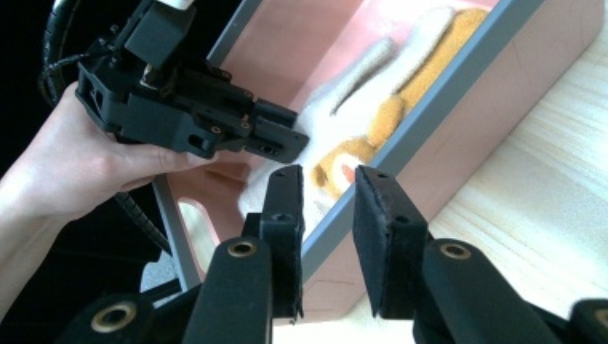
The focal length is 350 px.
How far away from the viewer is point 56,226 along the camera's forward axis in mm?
230

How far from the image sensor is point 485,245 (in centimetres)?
18.4

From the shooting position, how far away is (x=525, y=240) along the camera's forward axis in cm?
17.3

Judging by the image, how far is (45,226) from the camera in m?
0.222

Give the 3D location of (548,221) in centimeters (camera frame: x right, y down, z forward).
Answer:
(11.7, 2.4, 17.0)

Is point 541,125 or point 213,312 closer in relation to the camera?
point 213,312

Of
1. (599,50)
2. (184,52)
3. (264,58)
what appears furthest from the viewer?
(264,58)

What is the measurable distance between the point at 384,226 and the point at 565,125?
158 millimetres

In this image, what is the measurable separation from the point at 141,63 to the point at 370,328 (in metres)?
0.204

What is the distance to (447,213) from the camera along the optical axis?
0.202 metres

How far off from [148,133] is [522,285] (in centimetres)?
20.9

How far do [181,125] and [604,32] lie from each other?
0.742 feet

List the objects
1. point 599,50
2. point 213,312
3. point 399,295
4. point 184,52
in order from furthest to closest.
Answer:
point 184,52 > point 599,50 > point 399,295 > point 213,312

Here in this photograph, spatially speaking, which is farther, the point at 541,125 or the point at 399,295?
the point at 541,125

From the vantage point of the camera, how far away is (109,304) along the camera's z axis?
0.184 ft

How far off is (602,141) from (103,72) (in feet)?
0.820

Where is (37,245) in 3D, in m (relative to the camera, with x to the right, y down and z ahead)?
(-0.181, 0.050, 0.230)

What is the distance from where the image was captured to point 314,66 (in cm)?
31.7

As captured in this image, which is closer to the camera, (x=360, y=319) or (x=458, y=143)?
(x=458, y=143)

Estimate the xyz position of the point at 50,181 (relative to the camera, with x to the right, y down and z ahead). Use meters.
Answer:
(-0.151, 0.006, 0.201)

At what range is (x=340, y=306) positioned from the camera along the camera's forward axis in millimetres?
206

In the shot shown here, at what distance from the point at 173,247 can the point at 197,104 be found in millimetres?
92

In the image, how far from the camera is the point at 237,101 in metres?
0.247
